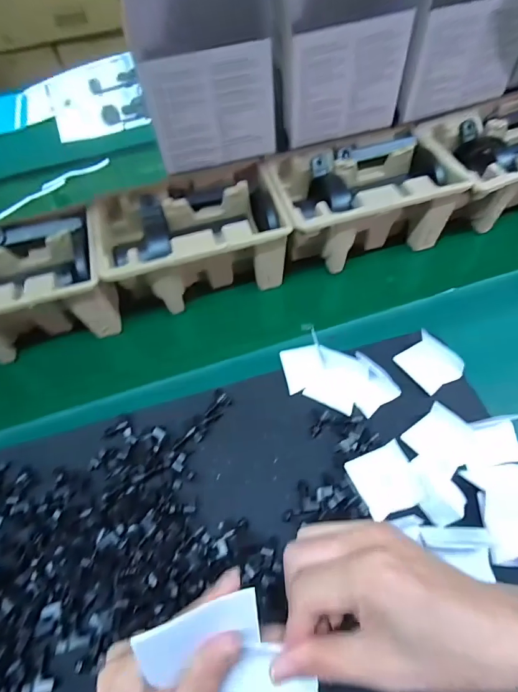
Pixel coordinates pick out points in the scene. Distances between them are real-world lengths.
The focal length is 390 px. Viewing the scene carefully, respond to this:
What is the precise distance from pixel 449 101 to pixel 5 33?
4.428ft

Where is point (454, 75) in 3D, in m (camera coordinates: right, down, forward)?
(0.250, -0.346, 0.494)

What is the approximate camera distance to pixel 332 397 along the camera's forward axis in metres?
0.431

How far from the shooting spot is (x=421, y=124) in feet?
1.706

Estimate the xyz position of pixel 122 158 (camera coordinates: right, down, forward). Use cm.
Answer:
(-25.2, -34.6, 71.3)

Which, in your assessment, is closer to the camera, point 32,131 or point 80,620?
point 80,620

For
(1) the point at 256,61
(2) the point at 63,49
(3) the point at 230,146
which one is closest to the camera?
(1) the point at 256,61

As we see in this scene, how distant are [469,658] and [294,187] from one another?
502mm

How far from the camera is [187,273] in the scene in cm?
51.5

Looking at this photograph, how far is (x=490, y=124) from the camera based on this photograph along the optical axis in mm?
517

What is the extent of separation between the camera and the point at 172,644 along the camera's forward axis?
18.6 centimetres

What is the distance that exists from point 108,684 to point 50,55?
61.47 inches

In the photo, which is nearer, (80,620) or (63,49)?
(80,620)

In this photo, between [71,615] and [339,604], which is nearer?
[339,604]

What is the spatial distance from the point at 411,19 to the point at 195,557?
61.1 centimetres

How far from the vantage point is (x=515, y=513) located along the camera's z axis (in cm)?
36.1

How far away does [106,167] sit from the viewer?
70.7cm

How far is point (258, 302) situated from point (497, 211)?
0.345 m

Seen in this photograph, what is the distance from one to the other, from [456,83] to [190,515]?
2.016 ft

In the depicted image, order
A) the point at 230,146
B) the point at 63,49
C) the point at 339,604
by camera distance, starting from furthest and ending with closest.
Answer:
the point at 63,49, the point at 230,146, the point at 339,604

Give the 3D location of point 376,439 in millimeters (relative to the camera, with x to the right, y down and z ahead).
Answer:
(120, 95, 394)

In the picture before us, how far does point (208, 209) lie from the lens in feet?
1.667

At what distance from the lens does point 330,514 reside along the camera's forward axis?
1.202 feet
